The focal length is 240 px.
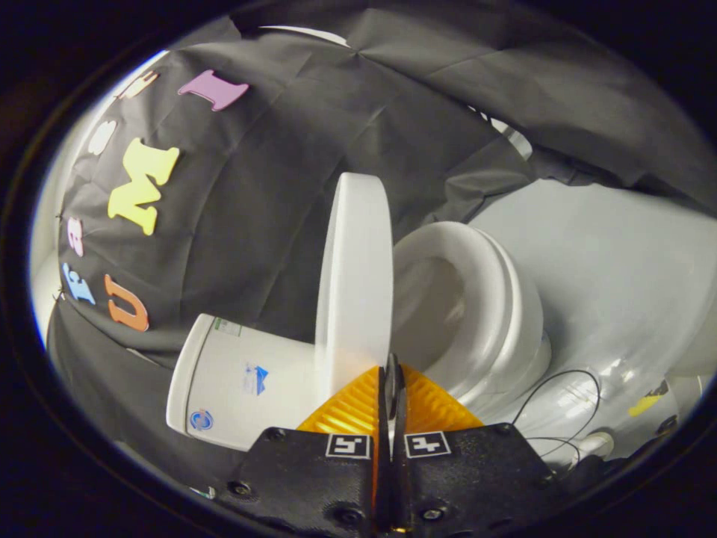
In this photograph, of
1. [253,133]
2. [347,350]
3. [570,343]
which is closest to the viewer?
[347,350]

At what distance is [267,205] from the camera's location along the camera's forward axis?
0.85 m

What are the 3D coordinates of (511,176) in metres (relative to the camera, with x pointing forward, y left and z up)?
(0.774, -0.617, 0.448)

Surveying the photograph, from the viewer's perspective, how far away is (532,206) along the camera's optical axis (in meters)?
0.70

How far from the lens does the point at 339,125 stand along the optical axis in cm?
73.1

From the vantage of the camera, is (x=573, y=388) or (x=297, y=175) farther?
(x=297, y=175)

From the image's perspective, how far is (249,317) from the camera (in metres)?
1.09

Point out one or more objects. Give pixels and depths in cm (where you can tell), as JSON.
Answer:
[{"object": "tank", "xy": [234, 382], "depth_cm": 37.4}, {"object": "seat", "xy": [496, 299], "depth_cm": 22.0}, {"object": "pale glossy floor", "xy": [615, 246]}]

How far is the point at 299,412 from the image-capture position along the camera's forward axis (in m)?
0.39

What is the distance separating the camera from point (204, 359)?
1.238 feet

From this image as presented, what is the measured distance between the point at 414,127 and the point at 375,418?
96.7 centimetres

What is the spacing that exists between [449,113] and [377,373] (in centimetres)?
98.0

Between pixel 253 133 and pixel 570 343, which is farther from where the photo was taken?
pixel 253 133

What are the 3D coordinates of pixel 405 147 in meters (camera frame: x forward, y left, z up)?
(0.807, -0.167, 0.541)

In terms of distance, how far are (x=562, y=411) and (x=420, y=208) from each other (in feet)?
3.22

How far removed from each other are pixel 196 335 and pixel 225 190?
2.016 ft

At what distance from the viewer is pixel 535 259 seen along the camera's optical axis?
593mm

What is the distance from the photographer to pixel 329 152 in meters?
0.79
